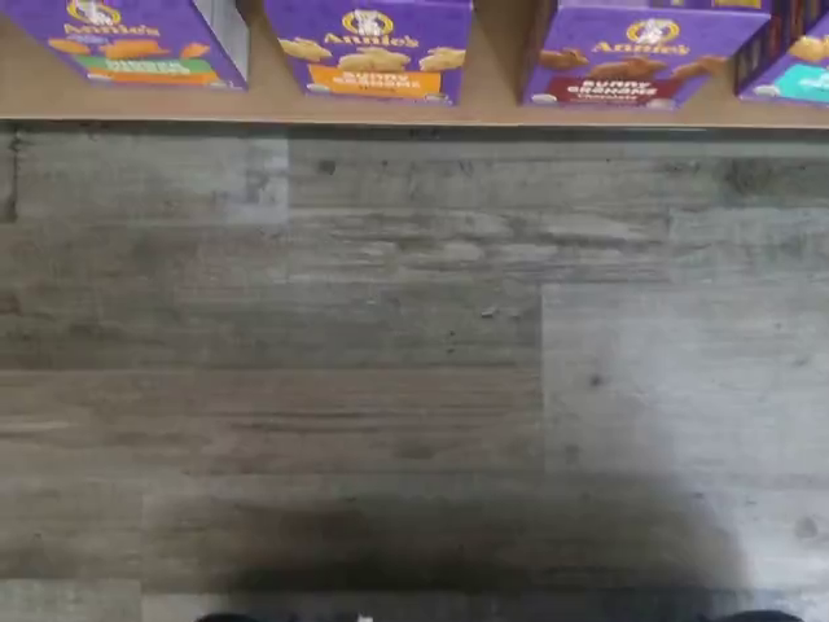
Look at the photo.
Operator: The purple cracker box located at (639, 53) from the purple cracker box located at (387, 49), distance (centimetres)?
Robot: Looks like 18.2 cm.
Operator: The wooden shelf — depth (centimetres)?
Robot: About 69.1 cm.
